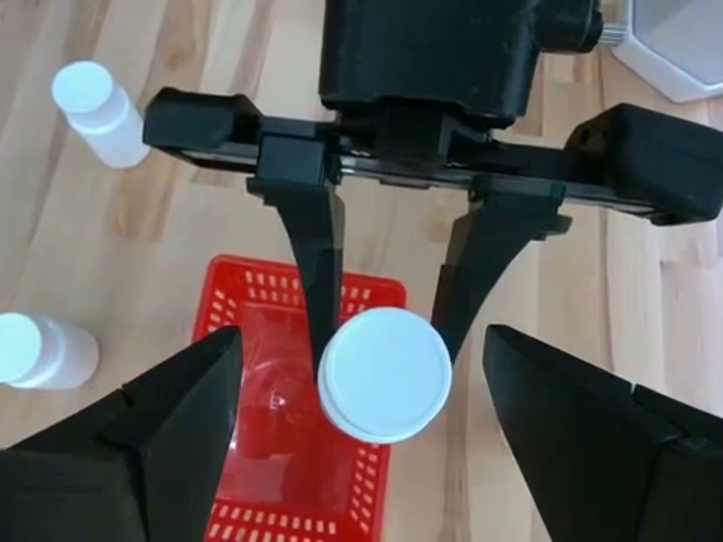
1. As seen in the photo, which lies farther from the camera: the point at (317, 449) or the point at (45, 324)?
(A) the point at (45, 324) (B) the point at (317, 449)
(B) the point at (317, 449)
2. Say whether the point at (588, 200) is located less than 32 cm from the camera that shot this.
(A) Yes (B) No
(A) Yes
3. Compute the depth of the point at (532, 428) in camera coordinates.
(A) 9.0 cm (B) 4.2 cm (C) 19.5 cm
(A) 9.0 cm
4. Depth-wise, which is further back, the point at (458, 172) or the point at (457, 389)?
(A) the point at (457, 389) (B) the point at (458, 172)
(A) the point at (457, 389)
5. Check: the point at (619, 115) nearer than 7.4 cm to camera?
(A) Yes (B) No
(B) No
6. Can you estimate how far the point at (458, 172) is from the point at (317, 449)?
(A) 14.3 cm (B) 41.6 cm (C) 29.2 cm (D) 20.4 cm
(D) 20.4 cm
